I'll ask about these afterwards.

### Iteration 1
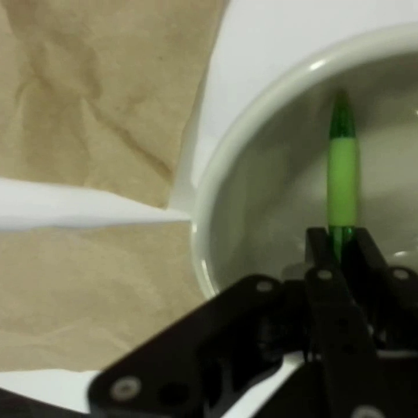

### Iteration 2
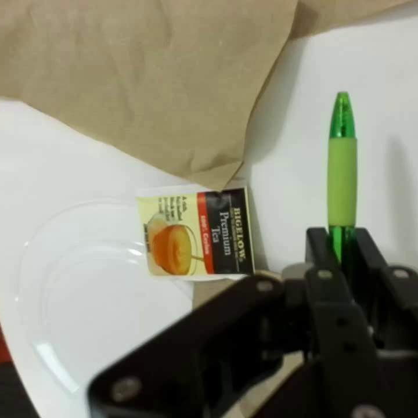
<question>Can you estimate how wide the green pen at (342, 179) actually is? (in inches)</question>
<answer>0.4 inches</answer>
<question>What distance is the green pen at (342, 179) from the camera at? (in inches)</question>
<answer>6.2 inches</answer>
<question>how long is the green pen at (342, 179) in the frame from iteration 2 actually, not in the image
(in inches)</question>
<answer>2.4 inches</answer>
